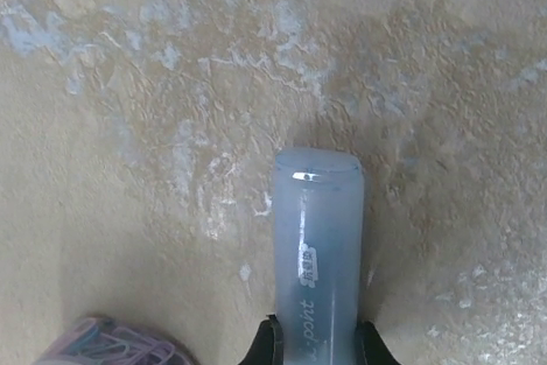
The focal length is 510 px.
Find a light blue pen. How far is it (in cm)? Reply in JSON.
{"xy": [316, 175], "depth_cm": 11.2}
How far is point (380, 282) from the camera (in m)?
0.14
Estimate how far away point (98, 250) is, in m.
0.16
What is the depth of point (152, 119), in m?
0.14
